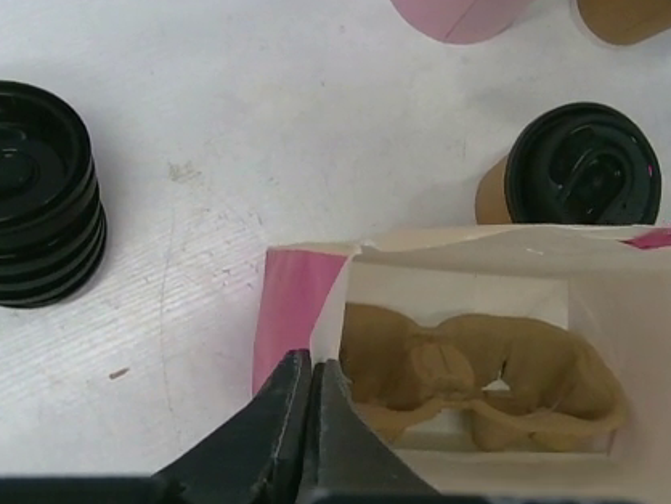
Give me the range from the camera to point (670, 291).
328 millimeters
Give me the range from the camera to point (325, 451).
86 millimeters
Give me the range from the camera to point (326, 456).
84 millimeters
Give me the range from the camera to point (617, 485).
336 millimeters
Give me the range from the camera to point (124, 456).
375 millimeters
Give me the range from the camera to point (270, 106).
410 millimeters
